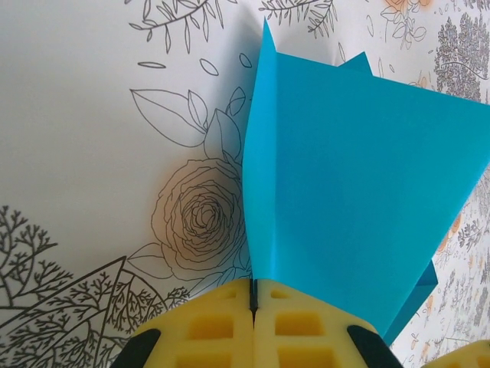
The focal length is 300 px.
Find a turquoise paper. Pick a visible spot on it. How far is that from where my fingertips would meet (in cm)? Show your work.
Where the fingertips would meet: at (253, 293), depth ~ 9.4 cm
Turquoise paper: at (356, 184), depth ~ 11.0 cm
Forward = object depth - fingertip depth = 11.0 - 9.4 = 1.6 cm
Right of the fingertips ~ 3.9 cm
Down from the fingertips ~ -3.4 cm
Total distance = sqrt(forward**2 + right**2 + down**2) = sqrt(1.6**2 + 3.9**2 + (-3.4)**2) = 5.4 cm
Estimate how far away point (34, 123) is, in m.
0.07
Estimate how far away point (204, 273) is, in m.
0.10
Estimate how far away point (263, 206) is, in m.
0.11
